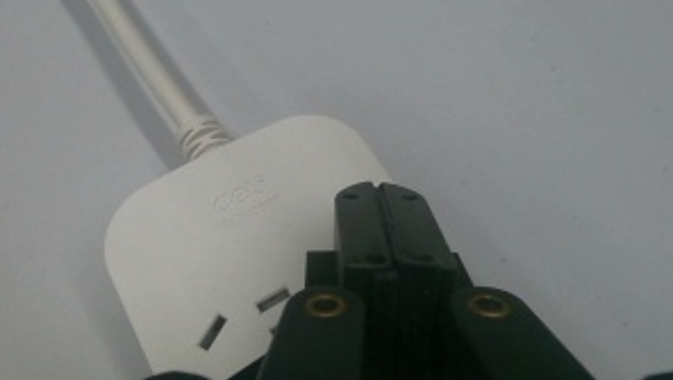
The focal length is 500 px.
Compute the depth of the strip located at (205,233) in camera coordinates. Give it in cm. The depth is 11.1cm.
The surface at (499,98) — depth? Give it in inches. Depth: 6.8in.
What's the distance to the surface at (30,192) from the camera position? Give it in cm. Estimated at 14.4cm.
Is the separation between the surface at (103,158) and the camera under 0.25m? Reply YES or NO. YES
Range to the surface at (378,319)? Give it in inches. Around 3.0in.
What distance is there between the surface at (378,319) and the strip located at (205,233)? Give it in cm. About 5.1cm.
